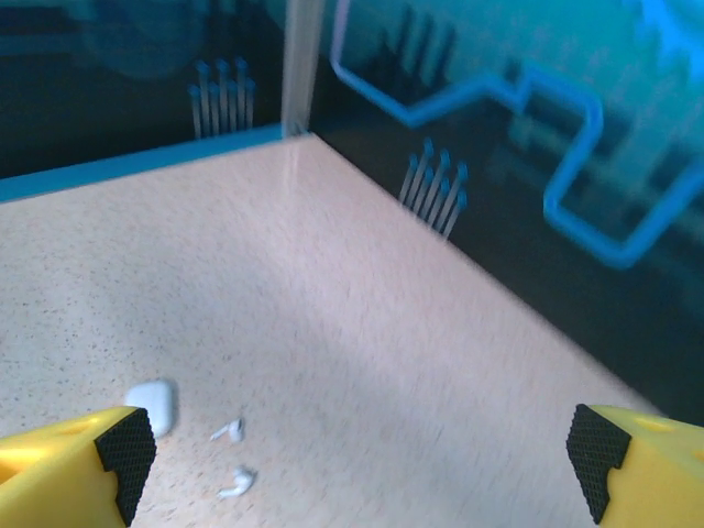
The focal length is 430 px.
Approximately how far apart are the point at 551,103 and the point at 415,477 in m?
0.461

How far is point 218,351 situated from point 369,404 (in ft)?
0.607

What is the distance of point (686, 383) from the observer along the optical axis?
51.0cm

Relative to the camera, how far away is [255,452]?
16.86 inches

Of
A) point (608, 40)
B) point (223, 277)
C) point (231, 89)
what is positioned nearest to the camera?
point (608, 40)

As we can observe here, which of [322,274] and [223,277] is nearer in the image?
[223,277]

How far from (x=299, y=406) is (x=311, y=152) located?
1.778 feet

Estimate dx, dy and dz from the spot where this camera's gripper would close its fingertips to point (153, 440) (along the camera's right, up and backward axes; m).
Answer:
(-0.047, -0.004, -0.003)

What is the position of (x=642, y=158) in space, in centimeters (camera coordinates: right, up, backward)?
(31.9, 12.1, -46.9)

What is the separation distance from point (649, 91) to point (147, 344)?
0.610 meters

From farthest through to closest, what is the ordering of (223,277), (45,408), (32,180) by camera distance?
(32,180)
(223,277)
(45,408)

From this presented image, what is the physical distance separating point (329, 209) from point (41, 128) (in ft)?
1.494

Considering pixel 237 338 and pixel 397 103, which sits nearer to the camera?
pixel 237 338

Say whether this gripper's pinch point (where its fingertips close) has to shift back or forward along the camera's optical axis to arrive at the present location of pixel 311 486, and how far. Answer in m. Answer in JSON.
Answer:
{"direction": "forward", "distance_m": 0.322}

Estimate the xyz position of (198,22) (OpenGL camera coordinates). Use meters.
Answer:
(-0.252, 0.399, -0.692)

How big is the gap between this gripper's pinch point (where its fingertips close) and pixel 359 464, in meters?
0.384

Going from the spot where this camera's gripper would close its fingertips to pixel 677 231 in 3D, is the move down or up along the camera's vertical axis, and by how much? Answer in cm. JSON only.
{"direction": "up", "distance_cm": 7.5}

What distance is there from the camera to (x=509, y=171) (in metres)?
0.598

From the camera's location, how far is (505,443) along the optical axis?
19.07 inches

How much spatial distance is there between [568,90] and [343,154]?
450 millimetres

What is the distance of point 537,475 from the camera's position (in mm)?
464

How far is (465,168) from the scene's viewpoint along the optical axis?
0.651 meters

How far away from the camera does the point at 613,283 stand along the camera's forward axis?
21.18 inches

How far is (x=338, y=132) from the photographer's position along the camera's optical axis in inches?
33.65

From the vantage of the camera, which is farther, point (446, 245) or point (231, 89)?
point (231, 89)

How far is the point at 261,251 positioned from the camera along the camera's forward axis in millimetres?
632

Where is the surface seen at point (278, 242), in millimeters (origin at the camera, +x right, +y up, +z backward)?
(-113, 39, -653)
